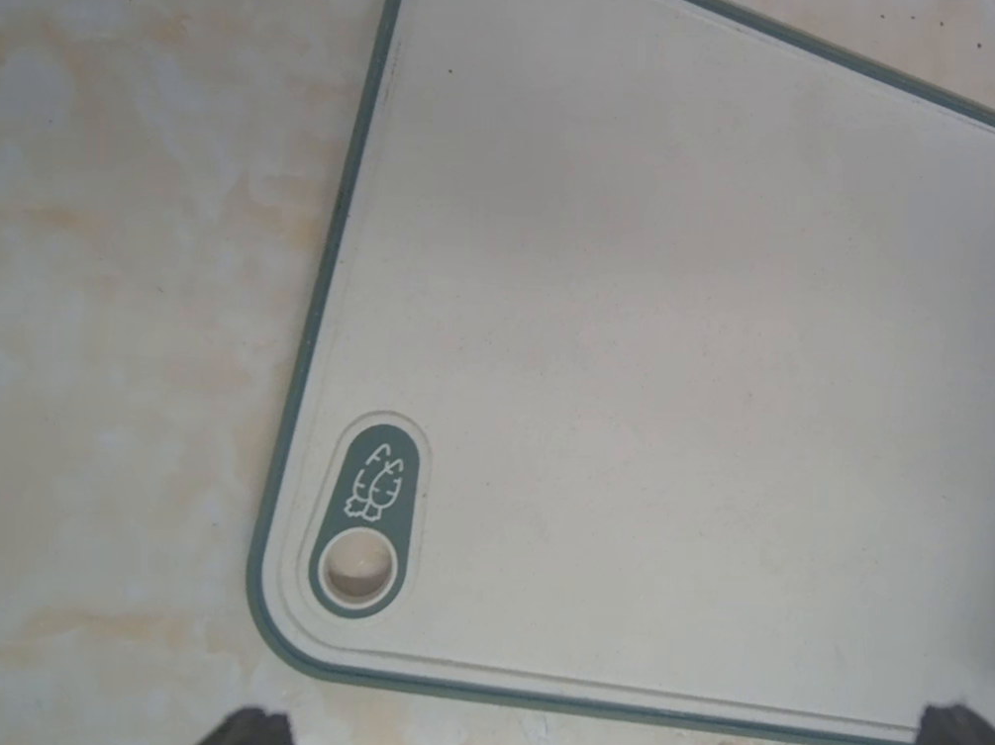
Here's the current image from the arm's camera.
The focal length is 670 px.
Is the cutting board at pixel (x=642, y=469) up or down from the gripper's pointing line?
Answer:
down
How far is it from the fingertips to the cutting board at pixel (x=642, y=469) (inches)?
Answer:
7.1
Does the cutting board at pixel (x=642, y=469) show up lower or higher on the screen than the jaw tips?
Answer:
higher
